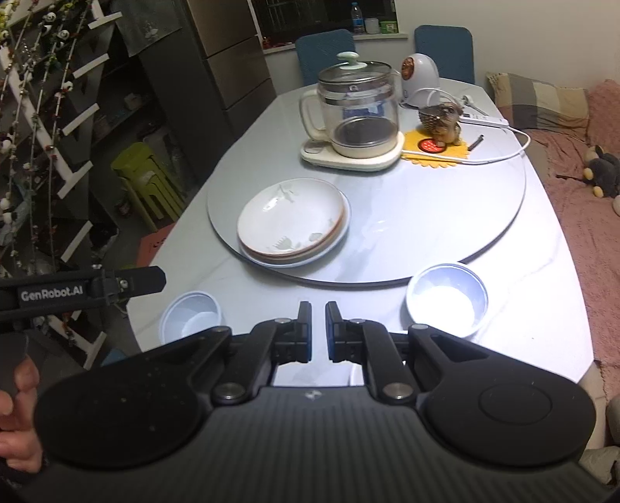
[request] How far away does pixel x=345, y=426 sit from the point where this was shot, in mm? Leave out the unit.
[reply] 45
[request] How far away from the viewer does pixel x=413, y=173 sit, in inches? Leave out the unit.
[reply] 22.3
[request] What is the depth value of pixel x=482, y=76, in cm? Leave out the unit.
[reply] 141.7
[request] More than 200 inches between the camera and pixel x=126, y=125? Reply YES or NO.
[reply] NO.
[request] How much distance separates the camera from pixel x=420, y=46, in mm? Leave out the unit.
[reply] 1375
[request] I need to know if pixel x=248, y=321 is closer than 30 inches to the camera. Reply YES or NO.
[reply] YES.
